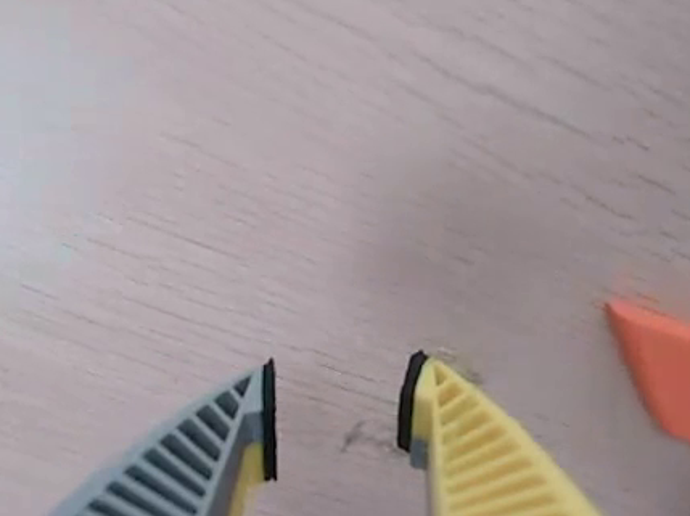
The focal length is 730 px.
distance to the spot at [422, 156] minus distance to the spot at [467, 452] ... 28 mm
the spot at [325, 39] depth value ... 124 mm
line length the spot at [325, 39] to the spot at [164, 235] ... 46 mm
